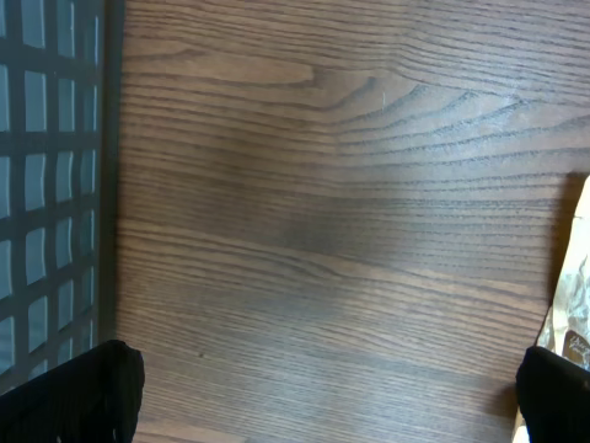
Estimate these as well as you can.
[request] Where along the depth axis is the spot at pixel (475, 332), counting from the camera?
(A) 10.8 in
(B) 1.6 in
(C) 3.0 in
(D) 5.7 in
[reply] (A) 10.8 in
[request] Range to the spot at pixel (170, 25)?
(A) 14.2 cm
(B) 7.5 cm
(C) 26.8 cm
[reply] (C) 26.8 cm
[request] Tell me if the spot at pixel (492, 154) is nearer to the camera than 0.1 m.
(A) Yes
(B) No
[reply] (B) No
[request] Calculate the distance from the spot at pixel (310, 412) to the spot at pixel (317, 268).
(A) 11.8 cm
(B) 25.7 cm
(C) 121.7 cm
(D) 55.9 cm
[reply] (A) 11.8 cm
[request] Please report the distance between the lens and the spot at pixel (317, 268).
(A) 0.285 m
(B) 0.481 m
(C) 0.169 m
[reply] (A) 0.285 m
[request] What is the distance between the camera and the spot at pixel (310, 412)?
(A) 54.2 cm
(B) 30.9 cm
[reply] (B) 30.9 cm
